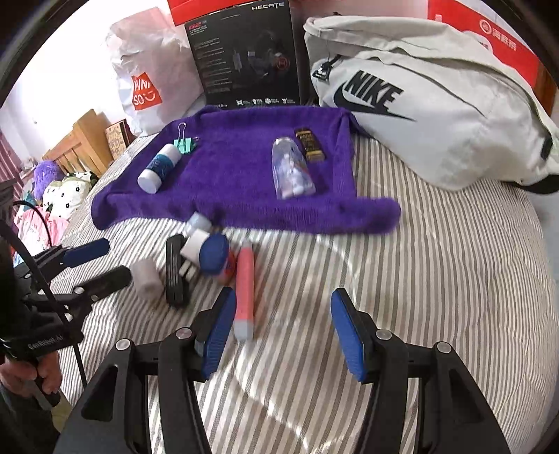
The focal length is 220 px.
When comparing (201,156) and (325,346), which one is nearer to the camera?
(325,346)

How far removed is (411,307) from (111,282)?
0.782ft

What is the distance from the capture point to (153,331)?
159 millimetres

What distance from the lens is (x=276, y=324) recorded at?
15.7cm

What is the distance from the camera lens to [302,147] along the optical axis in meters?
0.270

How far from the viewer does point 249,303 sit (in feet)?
0.516

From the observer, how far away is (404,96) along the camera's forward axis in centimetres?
17.7

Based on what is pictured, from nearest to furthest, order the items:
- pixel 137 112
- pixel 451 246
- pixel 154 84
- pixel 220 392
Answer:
pixel 220 392 → pixel 451 246 → pixel 154 84 → pixel 137 112

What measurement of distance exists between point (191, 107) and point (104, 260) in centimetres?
36.5

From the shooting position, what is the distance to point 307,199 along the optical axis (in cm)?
21.7

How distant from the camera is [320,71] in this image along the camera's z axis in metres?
0.276

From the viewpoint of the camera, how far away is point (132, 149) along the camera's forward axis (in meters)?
0.394

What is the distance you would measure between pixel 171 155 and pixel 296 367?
1.010 ft

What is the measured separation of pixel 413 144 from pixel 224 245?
0.234m

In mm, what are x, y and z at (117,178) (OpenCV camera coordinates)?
(-262, -92, 254)

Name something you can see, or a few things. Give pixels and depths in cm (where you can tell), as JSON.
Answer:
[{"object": "handle", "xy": [44, 343]}, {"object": "grey bag", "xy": [419, 105], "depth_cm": 16.6}, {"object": "black box", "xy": [250, 56], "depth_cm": 28.4}]

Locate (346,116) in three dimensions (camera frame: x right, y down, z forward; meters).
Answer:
(0.085, -0.167, 0.254)

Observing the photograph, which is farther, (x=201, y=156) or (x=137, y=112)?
(x=137, y=112)
